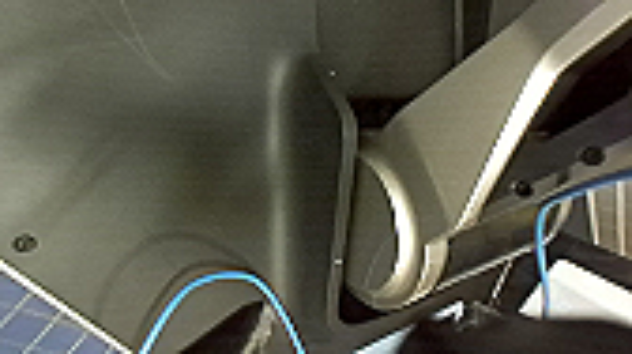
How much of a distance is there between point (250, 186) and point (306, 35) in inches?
4.25

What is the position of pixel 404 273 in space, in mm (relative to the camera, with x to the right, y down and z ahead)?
(57, 53, 207)

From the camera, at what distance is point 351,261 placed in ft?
0.81

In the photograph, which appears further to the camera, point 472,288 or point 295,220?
point 472,288

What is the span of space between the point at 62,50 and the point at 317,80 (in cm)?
13.5

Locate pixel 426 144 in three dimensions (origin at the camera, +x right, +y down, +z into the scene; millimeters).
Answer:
(67, -24, 195)

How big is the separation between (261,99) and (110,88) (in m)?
0.08

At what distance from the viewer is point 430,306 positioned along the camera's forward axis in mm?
378

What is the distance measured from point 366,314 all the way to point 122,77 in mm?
257

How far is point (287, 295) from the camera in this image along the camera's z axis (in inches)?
10.36

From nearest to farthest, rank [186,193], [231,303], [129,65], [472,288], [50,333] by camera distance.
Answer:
[129,65]
[186,193]
[231,303]
[472,288]
[50,333]

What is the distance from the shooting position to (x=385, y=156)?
0.21m

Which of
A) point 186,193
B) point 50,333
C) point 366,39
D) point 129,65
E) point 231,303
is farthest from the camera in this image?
point 50,333

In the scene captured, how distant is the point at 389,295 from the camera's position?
222 mm

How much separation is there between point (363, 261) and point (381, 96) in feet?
0.51

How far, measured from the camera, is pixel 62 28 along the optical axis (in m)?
0.16

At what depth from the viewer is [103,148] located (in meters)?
0.18

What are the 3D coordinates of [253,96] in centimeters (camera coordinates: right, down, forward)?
(-3.7, -5.8, 21.6)

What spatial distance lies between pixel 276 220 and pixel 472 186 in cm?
13.0

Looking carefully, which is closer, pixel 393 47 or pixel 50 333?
pixel 393 47

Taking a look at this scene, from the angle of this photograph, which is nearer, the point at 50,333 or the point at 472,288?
the point at 472,288

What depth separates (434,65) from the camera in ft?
1.10

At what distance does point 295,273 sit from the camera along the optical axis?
0.839 feet
